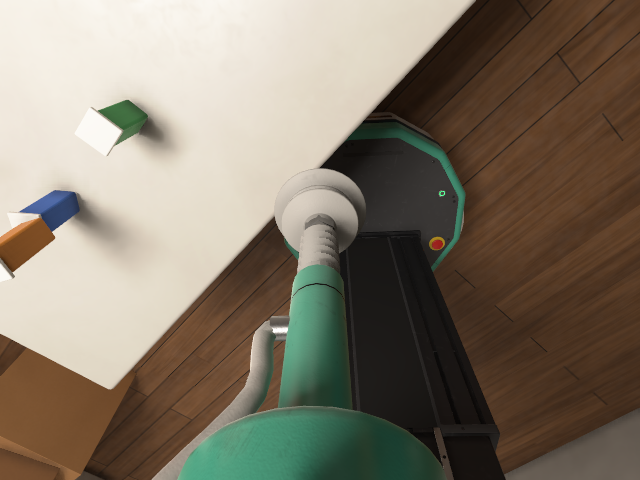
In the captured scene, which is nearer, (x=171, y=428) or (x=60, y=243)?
(x=60, y=243)

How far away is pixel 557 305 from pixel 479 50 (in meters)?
1.08

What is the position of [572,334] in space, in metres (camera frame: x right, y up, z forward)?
(1.096, -0.410, 1.688)

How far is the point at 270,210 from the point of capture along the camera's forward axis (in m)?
0.63

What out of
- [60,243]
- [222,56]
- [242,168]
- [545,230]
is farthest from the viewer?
[545,230]

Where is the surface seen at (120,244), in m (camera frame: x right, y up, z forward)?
(-0.345, -0.008, 0.672)

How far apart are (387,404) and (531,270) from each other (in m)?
1.14

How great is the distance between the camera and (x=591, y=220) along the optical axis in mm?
1421

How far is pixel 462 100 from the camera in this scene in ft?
4.03

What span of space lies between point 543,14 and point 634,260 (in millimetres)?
1003

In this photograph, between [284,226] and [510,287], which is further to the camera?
[510,287]

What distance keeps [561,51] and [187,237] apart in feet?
3.94

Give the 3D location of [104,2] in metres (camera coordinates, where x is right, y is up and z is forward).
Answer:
(-0.275, 0.303, 0.496)

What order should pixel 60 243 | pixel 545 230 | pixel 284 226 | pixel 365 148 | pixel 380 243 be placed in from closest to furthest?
pixel 284 226, pixel 60 243, pixel 365 148, pixel 380 243, pixel 545 230

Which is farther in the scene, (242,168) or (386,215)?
(386,215)

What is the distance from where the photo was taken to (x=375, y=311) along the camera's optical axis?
87.3cm

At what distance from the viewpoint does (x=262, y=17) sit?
50.1 centimetres

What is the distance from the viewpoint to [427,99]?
1.23 m

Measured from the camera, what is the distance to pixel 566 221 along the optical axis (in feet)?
4.67

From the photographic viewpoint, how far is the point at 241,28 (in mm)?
507

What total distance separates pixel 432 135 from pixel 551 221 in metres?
0.57

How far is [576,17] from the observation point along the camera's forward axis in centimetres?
111.2

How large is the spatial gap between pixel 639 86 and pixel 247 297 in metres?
1.53
